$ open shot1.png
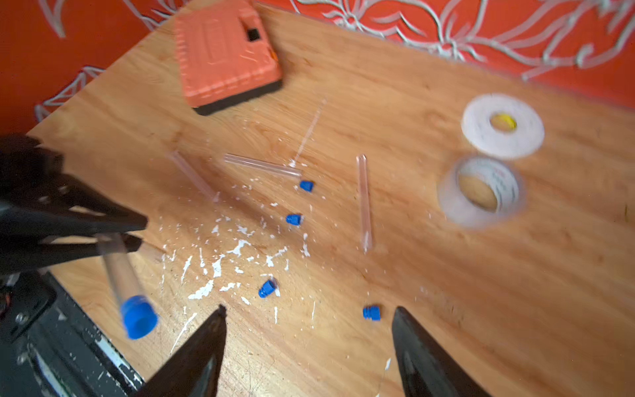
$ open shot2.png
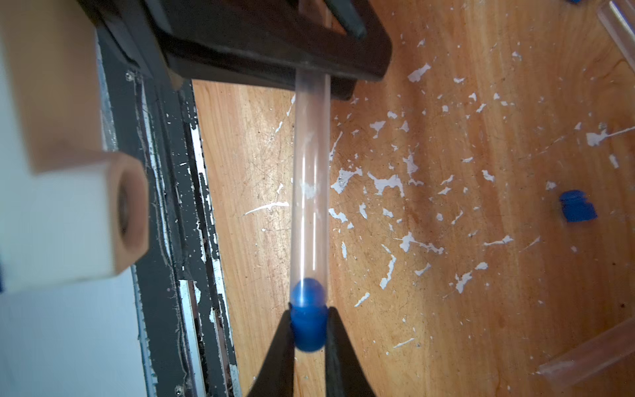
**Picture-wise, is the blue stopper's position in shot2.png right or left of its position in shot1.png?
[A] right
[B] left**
[A] right

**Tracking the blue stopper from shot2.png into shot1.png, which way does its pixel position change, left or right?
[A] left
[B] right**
[A] left

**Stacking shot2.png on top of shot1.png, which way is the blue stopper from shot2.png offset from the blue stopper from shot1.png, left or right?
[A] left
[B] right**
[B] right

